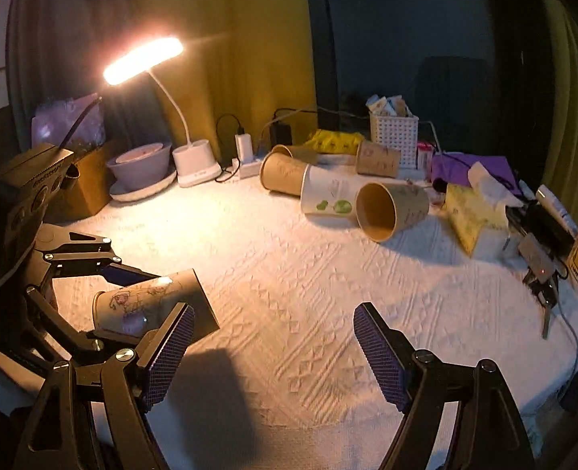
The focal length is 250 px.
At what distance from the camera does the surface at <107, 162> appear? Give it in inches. 17.5
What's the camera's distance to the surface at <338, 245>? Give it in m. 0.300
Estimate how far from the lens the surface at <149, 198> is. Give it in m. 0.474
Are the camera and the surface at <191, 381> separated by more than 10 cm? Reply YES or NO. YES
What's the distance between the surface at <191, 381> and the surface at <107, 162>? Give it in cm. 53.0
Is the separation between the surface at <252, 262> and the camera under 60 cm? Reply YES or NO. YES
